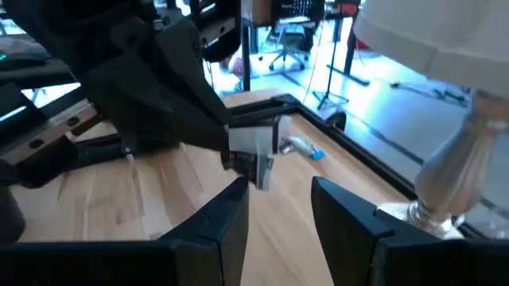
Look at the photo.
1. Is the gripper lined up with the candy at (254, 155) to within 2.7 cm?
1: No 2: Yes
2
2. Give me the range from the camera to the candy at (254, 155).
1: 8 cm 2: 12 cm
2
